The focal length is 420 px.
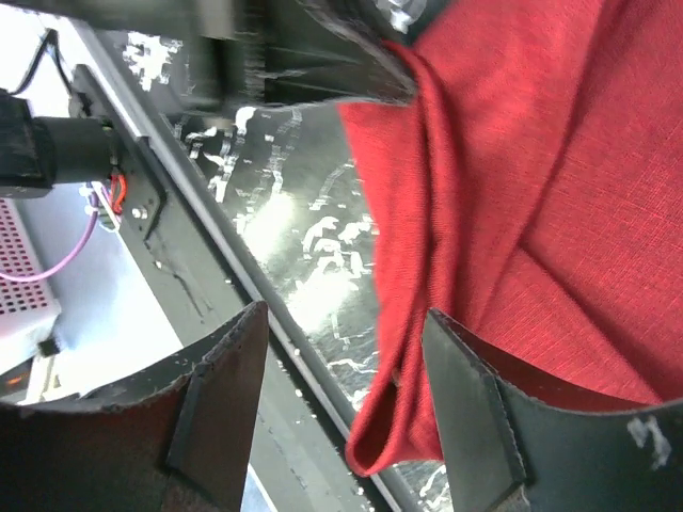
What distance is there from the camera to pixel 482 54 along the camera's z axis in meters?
0.188

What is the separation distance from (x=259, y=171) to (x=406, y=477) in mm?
239

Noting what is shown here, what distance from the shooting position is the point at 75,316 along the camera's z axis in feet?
2.048

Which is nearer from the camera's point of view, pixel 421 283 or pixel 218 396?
pixel 218 396

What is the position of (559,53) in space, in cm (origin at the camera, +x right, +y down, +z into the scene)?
(8.8, -8.5, 17.0)

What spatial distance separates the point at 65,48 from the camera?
17.96 inches

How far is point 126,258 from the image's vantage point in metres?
0.472

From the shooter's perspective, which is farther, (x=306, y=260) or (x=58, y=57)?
(x=58, y=57)

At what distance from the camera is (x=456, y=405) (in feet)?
0.339

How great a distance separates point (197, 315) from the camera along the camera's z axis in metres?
0.396

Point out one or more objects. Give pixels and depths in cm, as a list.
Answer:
- napkin [534,160]: 18.6 cm

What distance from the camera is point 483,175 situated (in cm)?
20.1

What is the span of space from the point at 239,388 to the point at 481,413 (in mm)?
62

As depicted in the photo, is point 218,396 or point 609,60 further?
point 609,60

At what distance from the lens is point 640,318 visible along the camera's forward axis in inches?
6.98

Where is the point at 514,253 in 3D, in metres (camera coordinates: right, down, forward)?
(0.082, -0.004, 0.202)

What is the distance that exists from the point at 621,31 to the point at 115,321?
1.869 feet

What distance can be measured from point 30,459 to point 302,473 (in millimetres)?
339
